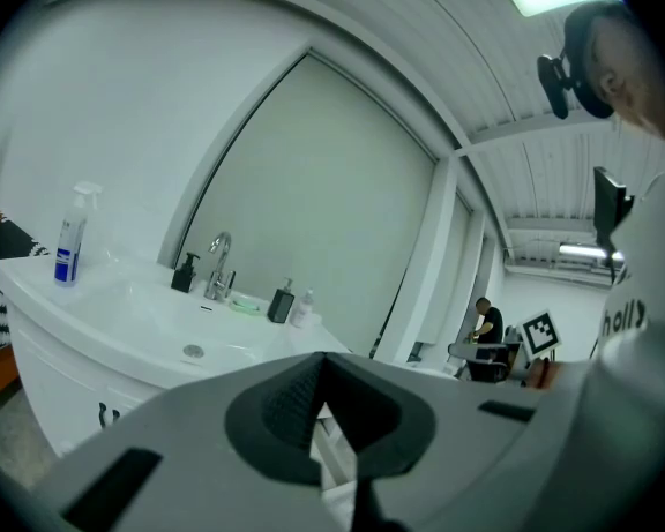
distance from camera to point (289, 212)? Roughly is fine. Tell me briefly. 0.9 m.
Point (246, 285) further away than point (397, 211)? No
Is point (472, 173) or point (388, 128) the nearer one? Answer in a sentence. I'd say point (388, 128).
